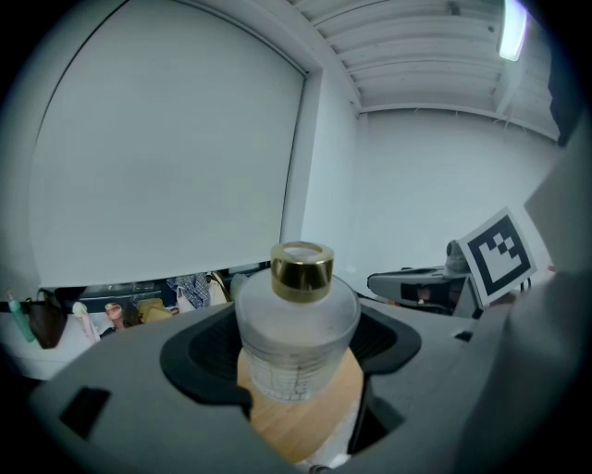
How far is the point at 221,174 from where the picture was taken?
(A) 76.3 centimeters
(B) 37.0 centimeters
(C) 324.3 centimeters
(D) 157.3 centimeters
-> A
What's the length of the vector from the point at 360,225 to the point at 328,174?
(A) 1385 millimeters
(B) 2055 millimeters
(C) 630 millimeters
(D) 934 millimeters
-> D
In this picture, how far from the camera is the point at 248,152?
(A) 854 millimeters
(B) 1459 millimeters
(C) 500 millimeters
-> A
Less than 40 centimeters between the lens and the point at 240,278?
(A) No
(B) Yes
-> A
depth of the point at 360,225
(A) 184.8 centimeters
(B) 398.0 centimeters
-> A
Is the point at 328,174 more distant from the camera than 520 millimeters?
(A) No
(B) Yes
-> B
